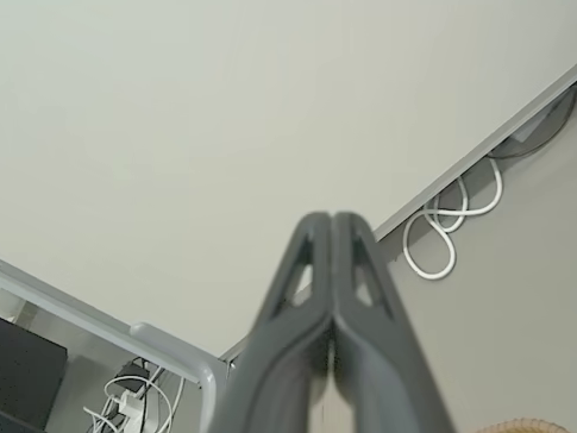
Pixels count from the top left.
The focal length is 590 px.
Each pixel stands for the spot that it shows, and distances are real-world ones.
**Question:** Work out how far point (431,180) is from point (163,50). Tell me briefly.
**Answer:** ~16.1 inches

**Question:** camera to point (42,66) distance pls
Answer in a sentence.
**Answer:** It's roughly 29.1 inches from the lens.

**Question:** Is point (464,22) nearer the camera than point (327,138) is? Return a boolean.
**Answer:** True

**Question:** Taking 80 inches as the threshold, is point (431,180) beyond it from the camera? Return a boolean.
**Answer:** False

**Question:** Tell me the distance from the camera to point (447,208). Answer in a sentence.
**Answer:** That's 35.7 inches.

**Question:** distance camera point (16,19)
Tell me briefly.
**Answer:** About 27.7 inches.

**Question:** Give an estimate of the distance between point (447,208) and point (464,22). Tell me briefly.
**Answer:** Just about 12.5 inches.

